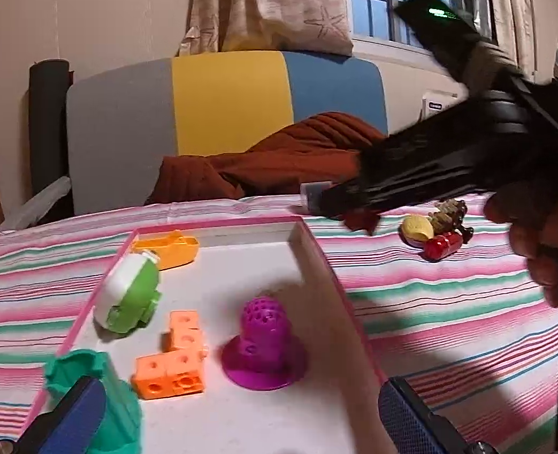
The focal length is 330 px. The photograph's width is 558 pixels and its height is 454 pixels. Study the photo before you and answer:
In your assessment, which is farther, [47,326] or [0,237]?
[0,237]

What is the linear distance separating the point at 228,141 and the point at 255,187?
0.512 metres

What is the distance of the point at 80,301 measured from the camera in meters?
0.268

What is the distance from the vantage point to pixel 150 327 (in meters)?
0.227

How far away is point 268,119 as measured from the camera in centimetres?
103.4

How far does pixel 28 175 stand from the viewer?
3.610 feet

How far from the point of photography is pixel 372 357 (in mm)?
166

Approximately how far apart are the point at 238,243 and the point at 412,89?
4.728 ft

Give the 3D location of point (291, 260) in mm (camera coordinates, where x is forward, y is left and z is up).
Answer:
(328, -13, -33)

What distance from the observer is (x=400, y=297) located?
0.272 metres

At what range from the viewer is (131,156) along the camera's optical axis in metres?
0.957

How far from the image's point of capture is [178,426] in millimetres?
149

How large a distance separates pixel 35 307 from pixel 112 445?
0.213 meters

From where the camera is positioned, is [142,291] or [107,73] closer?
[142,291]

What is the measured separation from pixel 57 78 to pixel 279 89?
0.806 m

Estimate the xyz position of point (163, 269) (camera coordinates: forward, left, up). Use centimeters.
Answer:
(30.9, 11.3, -4.0)

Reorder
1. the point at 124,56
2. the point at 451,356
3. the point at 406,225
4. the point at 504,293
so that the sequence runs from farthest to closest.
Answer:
the point at 124,56
the point at 406,225
the point at 504,293
the point at 451,356
